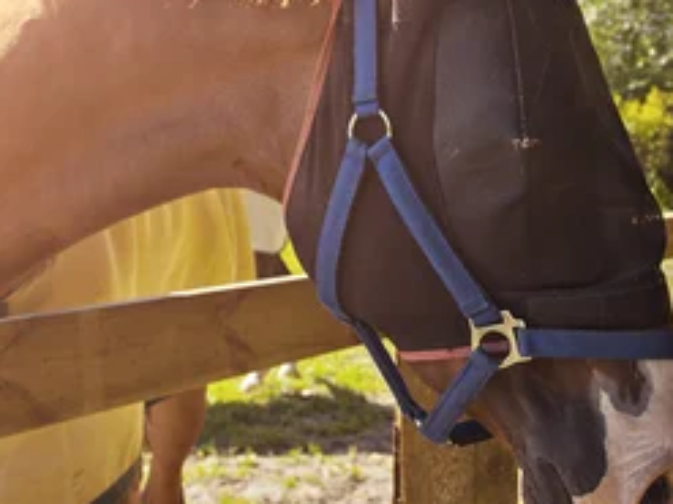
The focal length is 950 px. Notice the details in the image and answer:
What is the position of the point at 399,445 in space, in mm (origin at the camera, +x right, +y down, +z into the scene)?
(132, 399, 2014)

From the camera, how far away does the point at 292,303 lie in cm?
178

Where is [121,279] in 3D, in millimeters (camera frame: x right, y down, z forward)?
(-517, 61, 2328)

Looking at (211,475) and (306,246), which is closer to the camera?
(306,246)

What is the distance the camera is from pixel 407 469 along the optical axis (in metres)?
2.01

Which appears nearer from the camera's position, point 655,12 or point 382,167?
point 382,167

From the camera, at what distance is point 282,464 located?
17.7 ft

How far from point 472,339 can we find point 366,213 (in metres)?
0.24

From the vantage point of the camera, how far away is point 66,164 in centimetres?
166

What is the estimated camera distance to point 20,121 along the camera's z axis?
1629 mm

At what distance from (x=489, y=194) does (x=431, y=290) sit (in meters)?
0.17

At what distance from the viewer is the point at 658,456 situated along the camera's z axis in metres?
1.25

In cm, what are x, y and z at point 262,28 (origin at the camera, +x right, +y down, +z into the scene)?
(-12, -36, 151)

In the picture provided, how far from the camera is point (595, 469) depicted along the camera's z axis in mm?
1285

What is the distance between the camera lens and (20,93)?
1.62 m

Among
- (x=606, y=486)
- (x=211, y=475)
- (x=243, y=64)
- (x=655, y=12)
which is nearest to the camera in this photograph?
(x=606, y=486)

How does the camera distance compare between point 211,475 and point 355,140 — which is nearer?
point 355,140

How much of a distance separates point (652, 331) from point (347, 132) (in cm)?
52

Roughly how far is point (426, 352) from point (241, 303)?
373 millimetres

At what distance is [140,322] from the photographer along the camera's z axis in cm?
142

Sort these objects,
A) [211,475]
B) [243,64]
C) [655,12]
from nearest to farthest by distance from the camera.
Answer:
[243,64] → [211,475] → [655,12]

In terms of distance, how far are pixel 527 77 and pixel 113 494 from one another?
1463mm

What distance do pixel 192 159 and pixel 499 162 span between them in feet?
1.86
